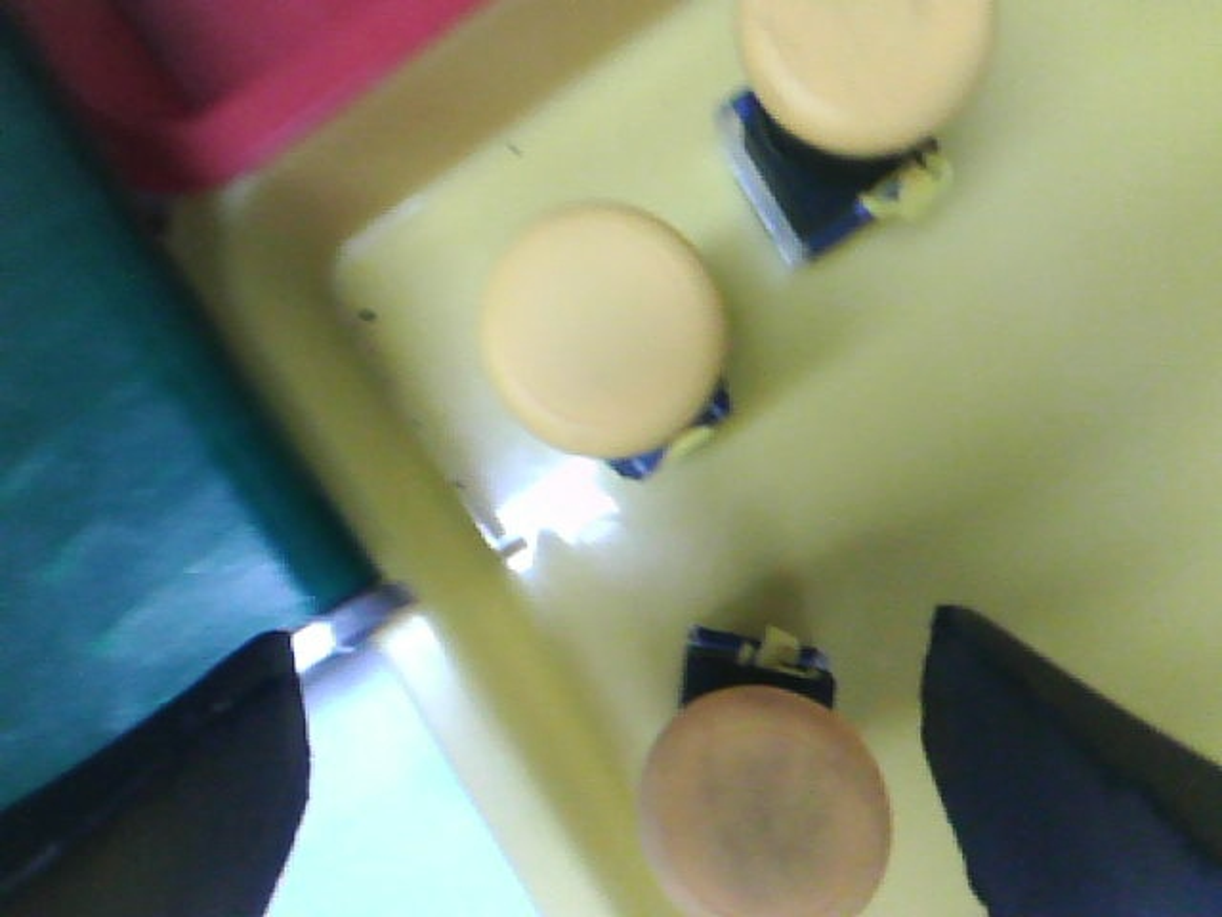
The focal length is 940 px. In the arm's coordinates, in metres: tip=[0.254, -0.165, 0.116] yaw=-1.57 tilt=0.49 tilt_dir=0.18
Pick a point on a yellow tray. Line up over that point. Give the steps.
Yellow tray: pixel (978, 396)
Spot straight below the gripper: (667, 627)
Error right in the picture ≈ 0.071 m
Error up in the picture ≈ 0.051 m
Picture right, in the arm's axes = (cos(yaw), sin(yaw)) = (cos(-1.57), sin(-1.57)) = (0.001, -1.000)
Picture up, in the arm's axes = (-sin(yaw), cos(yaw)) = (1.000, 0.001)
Move = error right × picture right + error up × picture up = 0.071 × (0.001, -1.000) + 0.051 × (1.000, 0.001) = (0.051, -0.071) m
Target = tip + move = (0.254, -0.165) + (0.051, -0.071) = (0.305, -0.236) m
Distance to move = √(0.051² + (-0.071)²) = 0.087 m
Lined up already (within 0.02 m)? 0.087 ≥ 0.02, so no
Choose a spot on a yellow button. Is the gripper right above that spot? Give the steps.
Yellow button: pixel (604, 335)
Spot straight below the gripper: (667, 627)
Error right in the picture ≈ -0.004 m
Error up in the picture ≈ 0.050 m
Picture right, in the arm's axes = (cos(yaw), sin(yaw)) = (cos(-1.57), sin(-1.57)) = (0.001, -1.000)
Picture up, in the arm's axes = (-sin(yaw), cos(yaw)) = (1.000, 0.001)
Move = error right × picture right + error up × picture up = -0.004 × (0.001, -1.000) + 0.050 × (1.000, 0.001) = (0.050, 0.004) m
Target = tip + move = (0.254, -0.165) + (0.050, 0.004) = (0.304, -0.161) m
Distance to move = √(0.050² + 0.004²) = 0.050 m
Lined up (within 0.02 m)? 0.050 ≥ 0.02, so no
